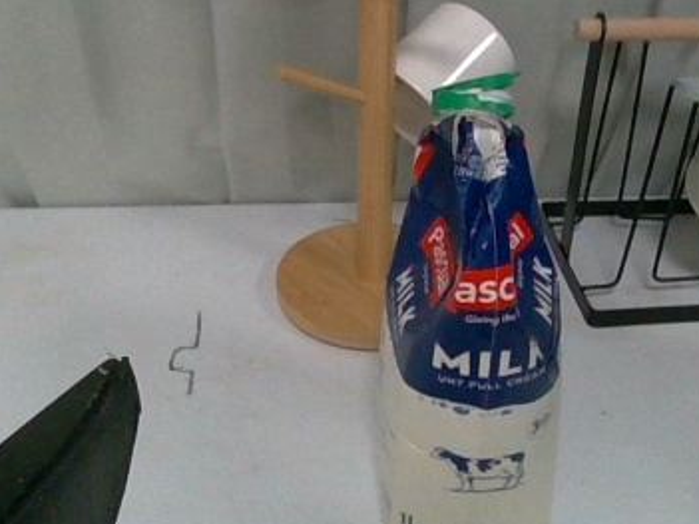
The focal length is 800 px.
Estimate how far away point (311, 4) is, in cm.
50.5
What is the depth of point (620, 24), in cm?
46.2
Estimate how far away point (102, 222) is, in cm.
59.8
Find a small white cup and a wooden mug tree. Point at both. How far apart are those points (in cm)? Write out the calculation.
Small white cup: pixel (453, 46), depth ≈ 46.4 cm
Wooden mug tree: pixel (329, 277), depth ≈ 51.9 cm
Difference across the image ≈ 15.9 cm
Depth difference = 51.9 - 46.4 = 5.5 cm
Total distance = √(difference across the image² + depth difference²) = √(15.9² + 5.5²) = 16.8 cm
